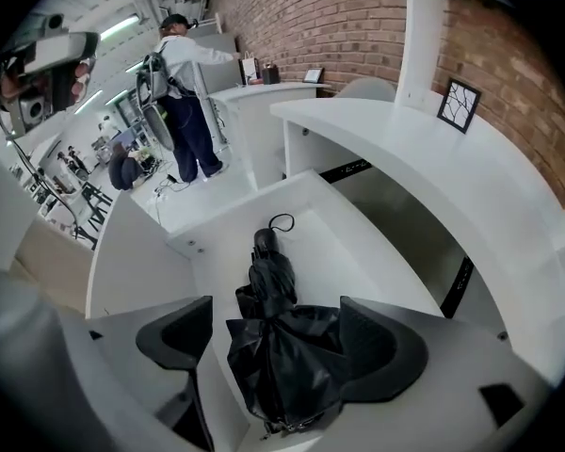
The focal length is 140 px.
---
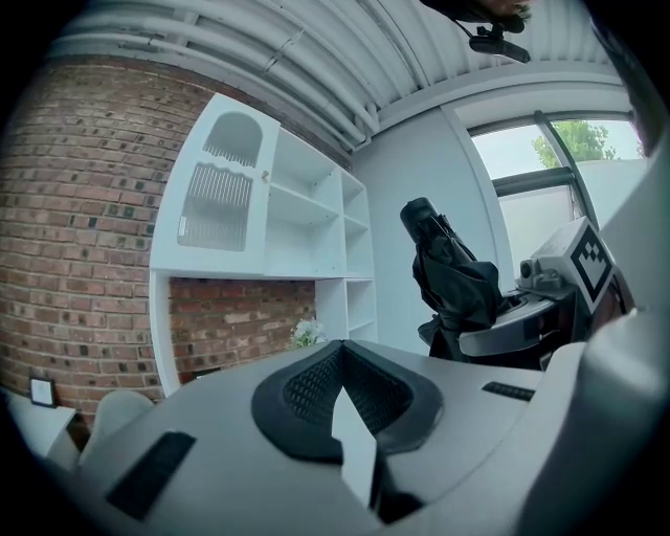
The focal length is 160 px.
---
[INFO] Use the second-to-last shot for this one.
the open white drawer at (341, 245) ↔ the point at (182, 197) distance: 1547 mm
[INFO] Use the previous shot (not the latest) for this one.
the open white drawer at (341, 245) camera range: 259 mm
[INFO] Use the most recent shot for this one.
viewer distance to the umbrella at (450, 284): 115 mm
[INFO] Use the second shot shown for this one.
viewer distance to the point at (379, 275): 1227 mm
